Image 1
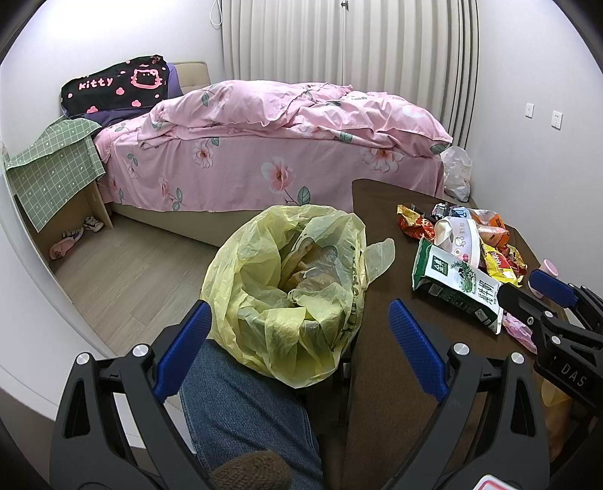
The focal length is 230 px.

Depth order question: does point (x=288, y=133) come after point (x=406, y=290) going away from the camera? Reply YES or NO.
YES

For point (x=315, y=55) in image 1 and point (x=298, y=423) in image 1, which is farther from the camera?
point (x=315, y=55) in image 1

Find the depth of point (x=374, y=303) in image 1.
0.261 meters

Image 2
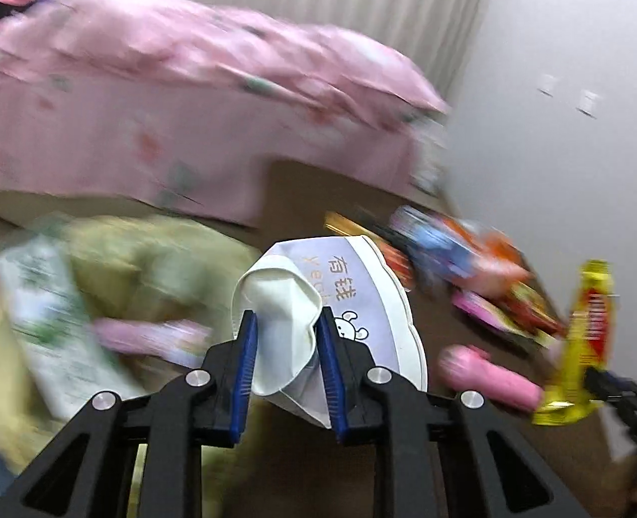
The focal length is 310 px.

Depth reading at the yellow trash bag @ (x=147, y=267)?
0.251 meters

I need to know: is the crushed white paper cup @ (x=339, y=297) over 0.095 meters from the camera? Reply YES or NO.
YES

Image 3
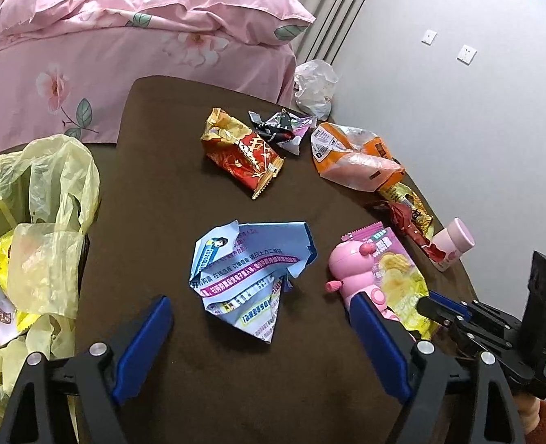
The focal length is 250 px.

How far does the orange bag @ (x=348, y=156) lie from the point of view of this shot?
0.273 meters

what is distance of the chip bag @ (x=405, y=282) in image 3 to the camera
0.211 meters

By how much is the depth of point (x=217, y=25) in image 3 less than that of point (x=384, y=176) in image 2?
0.205 meters

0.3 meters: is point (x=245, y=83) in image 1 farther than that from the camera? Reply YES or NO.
YES

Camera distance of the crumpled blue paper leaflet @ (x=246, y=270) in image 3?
0.135 meters

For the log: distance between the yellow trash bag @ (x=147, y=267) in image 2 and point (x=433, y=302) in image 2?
0.286 meters

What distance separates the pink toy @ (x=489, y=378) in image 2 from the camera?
0.226 meters

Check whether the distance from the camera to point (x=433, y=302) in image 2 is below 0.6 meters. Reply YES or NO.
YES

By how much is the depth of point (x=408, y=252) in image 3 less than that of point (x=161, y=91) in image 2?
0.140 meters

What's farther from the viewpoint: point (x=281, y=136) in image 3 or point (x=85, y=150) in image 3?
point (x=281, y=136) in image 3

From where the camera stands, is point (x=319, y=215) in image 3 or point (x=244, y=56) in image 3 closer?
point (x=319, y=215) in image 3

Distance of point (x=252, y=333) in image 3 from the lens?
0.118 meters

